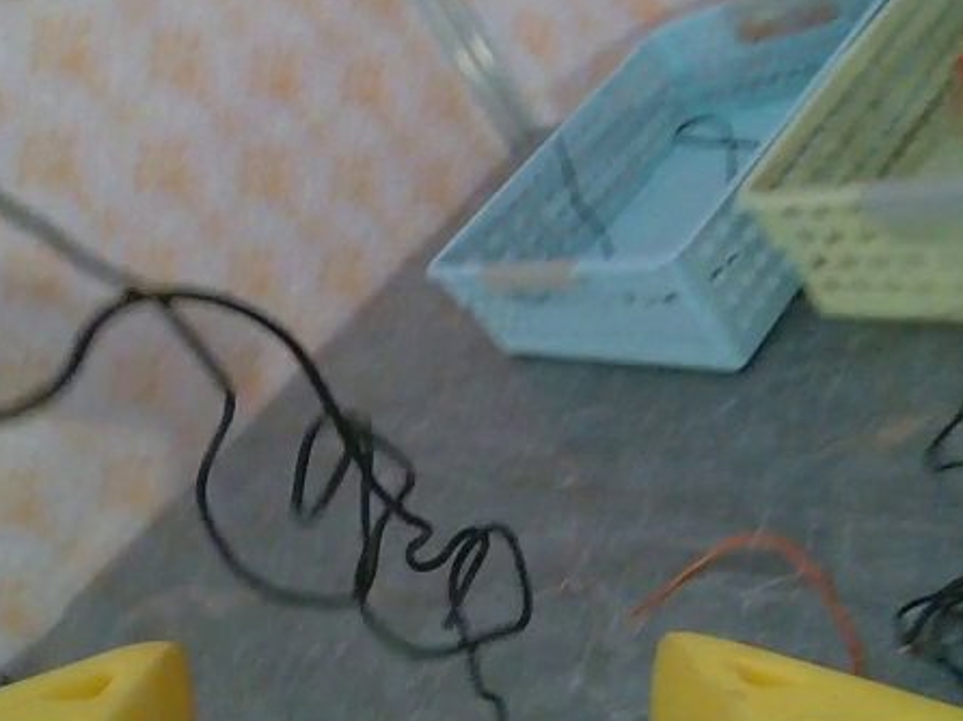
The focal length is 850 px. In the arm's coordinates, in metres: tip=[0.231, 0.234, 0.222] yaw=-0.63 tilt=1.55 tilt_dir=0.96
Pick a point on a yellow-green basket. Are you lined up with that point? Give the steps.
Yellow-green basket: at (907, 219)
Where the gripper would land if it went straight down: below the image
Offset right in the image ≈ 0.142 m
Offset up in the image ≈ 0.243 m
Image right, in the arm's axes = (cos(yaw), sin(yaw)) = (cos(-0.63), sin(-0.63)) = (0.808, -0.589)
Image up, in the arm's axes = (-sin(yaw), cos(yaw)) = (0.589, 0.808)
Move = offset right · image right + offset up · image up = 0.142 · (0.808, -0.589) + 0.243 · (0.589, 0.808) = (0.258, 0.113) m
Goal = tip + move = (0.231, 0.234) + (0.258, 0.113) = (0.489, 0.347) m
Length of the move = √(0.258² + 0.113²) = 0.282 m
Lined up (within 0.02 m)? 0.282 ≥ 0.02, so no
